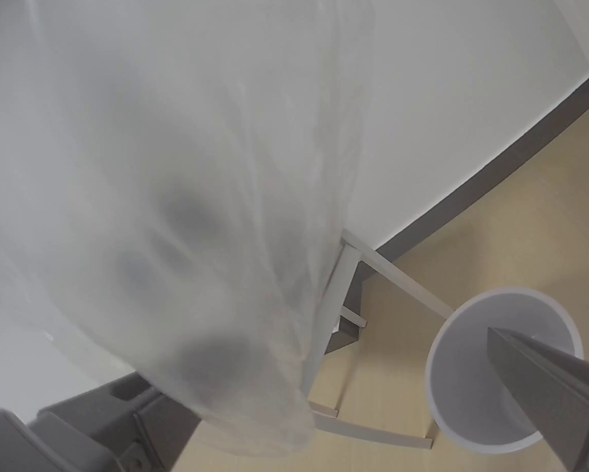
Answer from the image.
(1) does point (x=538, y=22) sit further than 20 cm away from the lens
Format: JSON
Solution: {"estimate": true}
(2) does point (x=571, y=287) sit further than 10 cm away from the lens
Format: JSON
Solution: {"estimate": true}
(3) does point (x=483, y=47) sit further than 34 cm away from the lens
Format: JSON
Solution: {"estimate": true}
